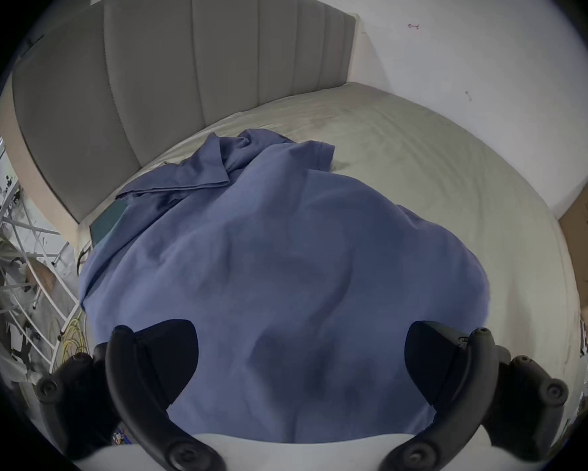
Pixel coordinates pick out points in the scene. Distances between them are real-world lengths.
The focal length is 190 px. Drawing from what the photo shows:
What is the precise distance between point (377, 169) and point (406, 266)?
0.170 m

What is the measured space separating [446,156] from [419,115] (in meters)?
0.312

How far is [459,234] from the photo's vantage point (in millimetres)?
189

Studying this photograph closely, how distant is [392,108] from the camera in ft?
1.530

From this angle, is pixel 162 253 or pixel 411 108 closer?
pixel 162 253

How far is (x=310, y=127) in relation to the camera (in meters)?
0.320

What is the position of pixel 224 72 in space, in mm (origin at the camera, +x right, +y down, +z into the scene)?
(-147, -329, 272)

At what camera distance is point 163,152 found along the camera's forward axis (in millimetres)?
279

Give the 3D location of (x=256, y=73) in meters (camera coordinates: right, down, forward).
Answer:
(-0.094, -0.381, 0.333)

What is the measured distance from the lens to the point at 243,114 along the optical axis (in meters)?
0.358

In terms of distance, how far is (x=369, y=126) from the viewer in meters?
0.343

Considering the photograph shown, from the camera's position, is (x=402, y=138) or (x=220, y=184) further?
(x=402, y=138)

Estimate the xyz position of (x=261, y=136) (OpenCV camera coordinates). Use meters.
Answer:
(-0.046, -0.136, 0.235)

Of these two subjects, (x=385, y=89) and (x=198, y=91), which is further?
(x=385, y=89)

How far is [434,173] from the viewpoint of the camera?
262 millimetres

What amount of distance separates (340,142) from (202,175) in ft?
0.736

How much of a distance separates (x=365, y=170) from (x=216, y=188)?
0.655 feet

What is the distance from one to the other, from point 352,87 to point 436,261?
816 mm

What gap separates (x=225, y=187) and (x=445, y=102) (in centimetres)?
100.1

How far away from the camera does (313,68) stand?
0.458 metres

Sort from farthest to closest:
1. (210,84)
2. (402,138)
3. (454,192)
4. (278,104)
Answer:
1. (278,104)
2. (402,138)
3. (210,84)
4. (454,192)

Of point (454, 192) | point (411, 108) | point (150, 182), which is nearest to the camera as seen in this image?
point (150, 182)

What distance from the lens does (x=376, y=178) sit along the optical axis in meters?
0.236
